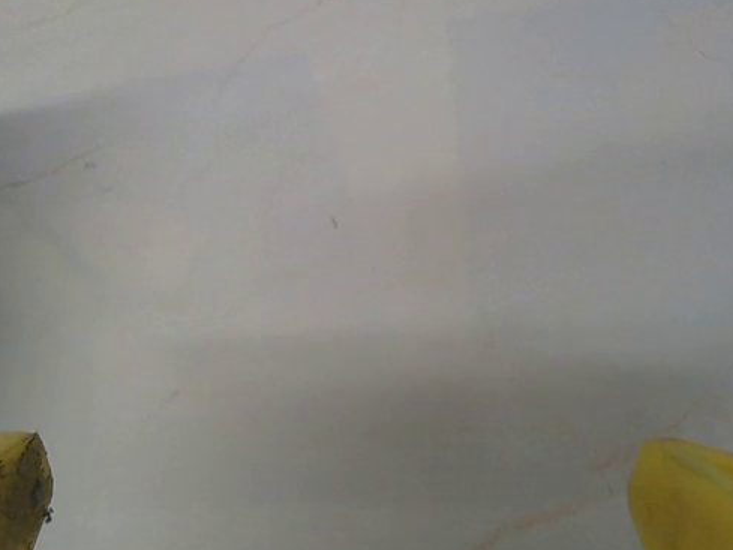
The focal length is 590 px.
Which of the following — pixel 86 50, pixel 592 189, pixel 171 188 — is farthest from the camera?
pixel 86 50

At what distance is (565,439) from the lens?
0.532 ft

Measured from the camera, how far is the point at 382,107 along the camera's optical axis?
0.843ft

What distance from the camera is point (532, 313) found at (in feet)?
0.61

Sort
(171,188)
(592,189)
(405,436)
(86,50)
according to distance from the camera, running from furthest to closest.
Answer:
(86,50), (171,188), (592,189), (405,436)

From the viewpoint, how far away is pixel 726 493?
0.08m

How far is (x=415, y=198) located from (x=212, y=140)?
0.350ft

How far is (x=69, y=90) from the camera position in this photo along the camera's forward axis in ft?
1.06

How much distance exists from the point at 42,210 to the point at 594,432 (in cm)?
24.5

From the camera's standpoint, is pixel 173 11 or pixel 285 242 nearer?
pixel 285 242

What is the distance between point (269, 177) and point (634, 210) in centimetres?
13.9

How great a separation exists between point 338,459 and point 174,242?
115 millimetres

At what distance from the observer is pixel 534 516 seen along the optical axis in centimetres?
15.3

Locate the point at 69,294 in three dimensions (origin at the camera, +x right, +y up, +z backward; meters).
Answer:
(-0.119, -0.008, -0.229)

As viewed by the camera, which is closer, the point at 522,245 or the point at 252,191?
the point at 522,245

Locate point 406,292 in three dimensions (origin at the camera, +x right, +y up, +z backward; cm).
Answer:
(1.3, -0.6, -19.9)

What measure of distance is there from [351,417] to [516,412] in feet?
0.15

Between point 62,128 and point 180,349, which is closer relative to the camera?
point 180,349

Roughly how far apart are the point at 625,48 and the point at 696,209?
0.293ft

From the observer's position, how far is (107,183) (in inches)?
10.44

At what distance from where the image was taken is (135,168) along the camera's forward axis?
10.50 inches

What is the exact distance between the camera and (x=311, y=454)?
0.566 feet

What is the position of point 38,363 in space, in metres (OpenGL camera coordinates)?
(-0.122, -0.033, -0.212)
